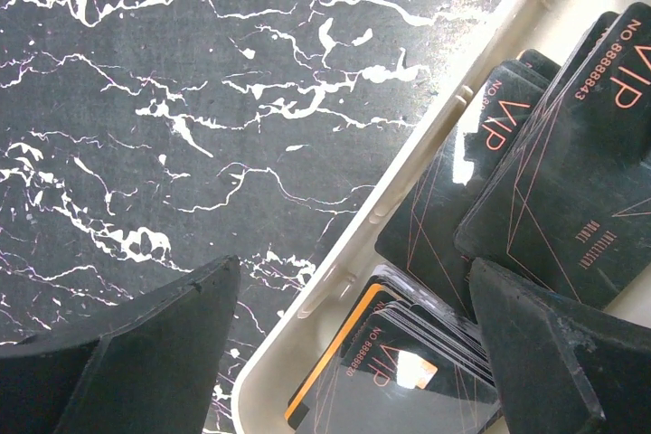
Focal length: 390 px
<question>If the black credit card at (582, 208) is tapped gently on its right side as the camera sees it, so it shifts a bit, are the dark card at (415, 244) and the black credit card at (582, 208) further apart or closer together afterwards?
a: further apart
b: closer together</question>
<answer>b</answer>
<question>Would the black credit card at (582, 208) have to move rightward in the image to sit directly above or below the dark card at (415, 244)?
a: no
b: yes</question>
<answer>a</answer>
